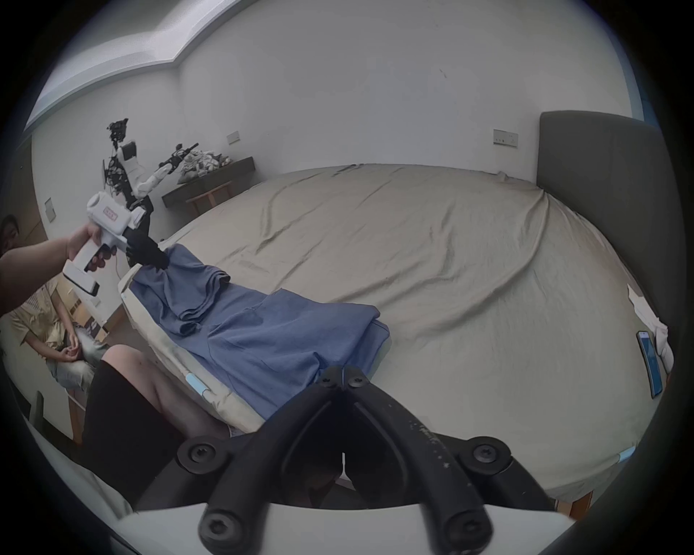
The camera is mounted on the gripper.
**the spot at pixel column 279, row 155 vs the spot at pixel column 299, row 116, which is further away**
the spot at pixel column 279, row 155

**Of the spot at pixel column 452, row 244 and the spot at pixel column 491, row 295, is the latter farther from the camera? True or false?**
false

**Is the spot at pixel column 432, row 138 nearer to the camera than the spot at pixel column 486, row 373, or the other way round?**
the spot at pixel column 486, row 373

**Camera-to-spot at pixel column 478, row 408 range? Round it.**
16 centimeters

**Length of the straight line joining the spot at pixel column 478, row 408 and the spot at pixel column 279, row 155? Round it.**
188 centimeters

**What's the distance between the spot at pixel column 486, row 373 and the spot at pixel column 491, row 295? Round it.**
14 centimeters

